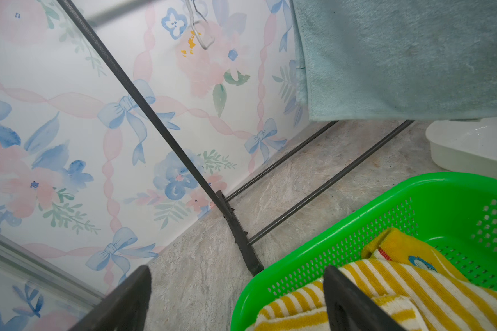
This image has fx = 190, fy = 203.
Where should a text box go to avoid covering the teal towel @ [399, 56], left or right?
left
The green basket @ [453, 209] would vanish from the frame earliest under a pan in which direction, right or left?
left
